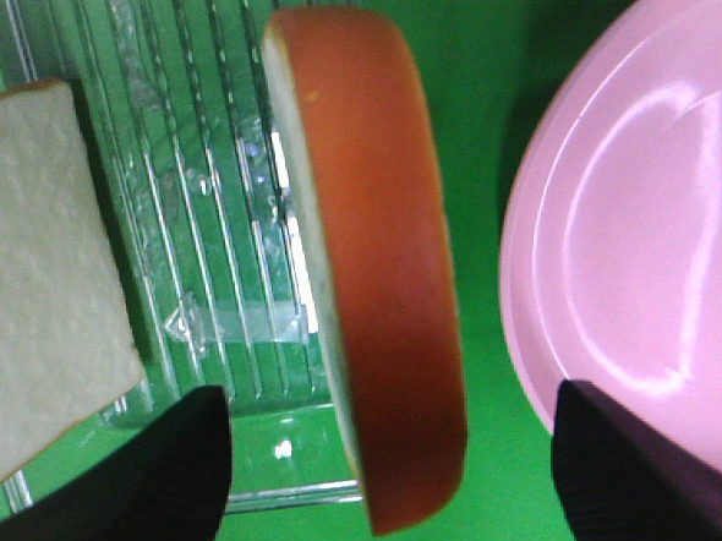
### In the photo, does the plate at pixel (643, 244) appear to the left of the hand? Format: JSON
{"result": false}

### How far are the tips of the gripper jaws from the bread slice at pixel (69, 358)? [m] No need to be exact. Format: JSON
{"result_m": 0.12}

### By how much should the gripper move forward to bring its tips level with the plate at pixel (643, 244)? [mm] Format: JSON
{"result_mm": 99}

